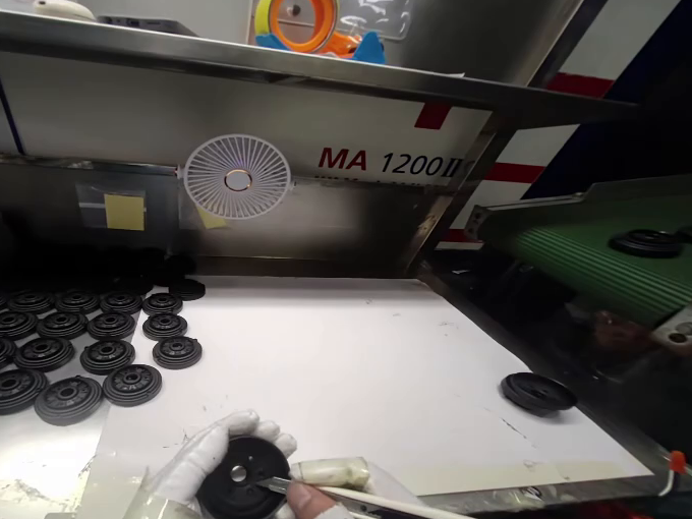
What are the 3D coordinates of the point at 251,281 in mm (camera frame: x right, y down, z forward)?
(-180, 55, 587)

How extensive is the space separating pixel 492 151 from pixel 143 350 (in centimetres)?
71.3

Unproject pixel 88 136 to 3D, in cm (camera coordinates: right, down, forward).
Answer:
(-52.1, -34.3, 56.5)

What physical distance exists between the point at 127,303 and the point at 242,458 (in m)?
0.34

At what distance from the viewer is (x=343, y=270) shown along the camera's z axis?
127.7 centimetres

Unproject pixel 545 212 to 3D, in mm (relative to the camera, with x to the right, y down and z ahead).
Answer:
(367, -116, 792)

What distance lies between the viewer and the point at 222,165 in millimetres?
418

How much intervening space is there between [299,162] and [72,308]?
0.55 metres

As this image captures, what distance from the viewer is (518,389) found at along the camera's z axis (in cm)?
46.8

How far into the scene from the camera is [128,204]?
1.681 feet

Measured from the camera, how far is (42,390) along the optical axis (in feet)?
0.78

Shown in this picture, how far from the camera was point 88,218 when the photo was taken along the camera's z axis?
1.631ft

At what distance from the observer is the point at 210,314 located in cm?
45.7

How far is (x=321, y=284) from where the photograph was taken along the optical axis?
0.64 m

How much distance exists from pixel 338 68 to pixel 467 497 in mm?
558

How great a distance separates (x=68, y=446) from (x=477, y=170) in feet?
2.64

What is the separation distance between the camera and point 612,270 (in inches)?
19.88
